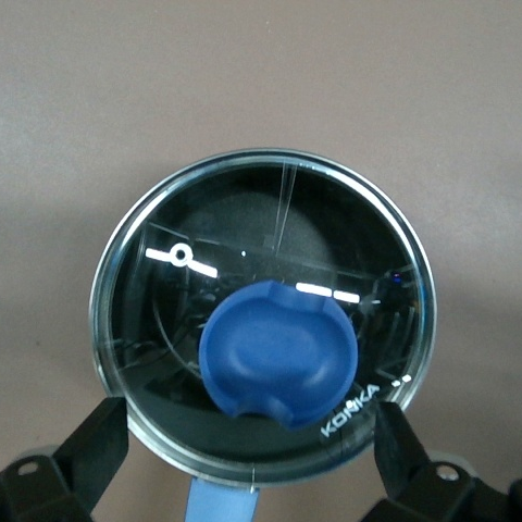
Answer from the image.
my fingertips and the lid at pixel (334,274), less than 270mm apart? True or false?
True.

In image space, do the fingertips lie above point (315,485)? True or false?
True.

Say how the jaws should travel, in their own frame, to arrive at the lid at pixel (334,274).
Right by 43mm; up by 50mm; forward by 87mm.

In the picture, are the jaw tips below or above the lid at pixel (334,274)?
Below.

